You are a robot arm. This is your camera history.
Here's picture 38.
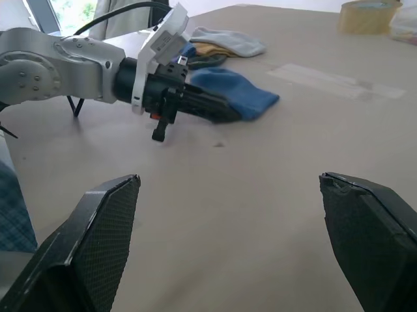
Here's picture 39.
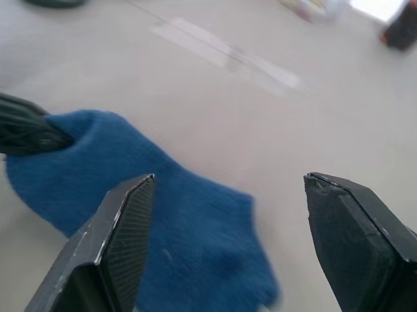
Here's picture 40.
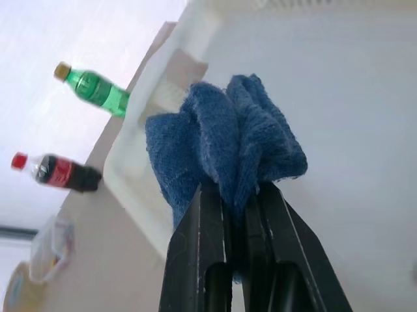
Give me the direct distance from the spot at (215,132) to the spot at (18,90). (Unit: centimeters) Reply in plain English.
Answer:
Taking depth into account, the spot at (215,132) and the spot at (18,90) are 73 centimetres apart.
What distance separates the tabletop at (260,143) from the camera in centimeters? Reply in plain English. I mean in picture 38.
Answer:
The distance between the camera and the tabletop at (260,143) comes out to 26 centimetres.
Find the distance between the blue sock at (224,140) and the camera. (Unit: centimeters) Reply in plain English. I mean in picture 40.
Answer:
The scene depth at the blue sock at (224,140) is 8 centimetres.
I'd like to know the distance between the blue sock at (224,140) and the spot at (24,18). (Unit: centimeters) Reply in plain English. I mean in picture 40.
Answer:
The blue sock at (224,140) and the spot at (24,18) sit about 71 centimetres from each other.
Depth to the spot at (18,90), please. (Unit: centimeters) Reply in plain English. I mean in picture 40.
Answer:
The z-distance from the camera to the spot at (18,90) is 62 centimetres.
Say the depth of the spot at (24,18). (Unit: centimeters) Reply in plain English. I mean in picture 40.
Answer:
The range from the camera to the spot at (24,18) is 57 centimetres.
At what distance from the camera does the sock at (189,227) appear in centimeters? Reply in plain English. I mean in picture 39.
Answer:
Looking through the camera, the sock at (189,227) is about 15 centimetres away.
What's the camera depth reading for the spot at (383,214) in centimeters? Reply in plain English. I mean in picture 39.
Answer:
The depth of the spot at (383,214) is 7 centimetres.
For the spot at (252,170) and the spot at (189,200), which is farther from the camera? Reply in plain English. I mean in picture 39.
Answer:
Between the spot at (252,170) and the spot at (189,200), the greater distance from the camera belongs to the spot at (252,170).
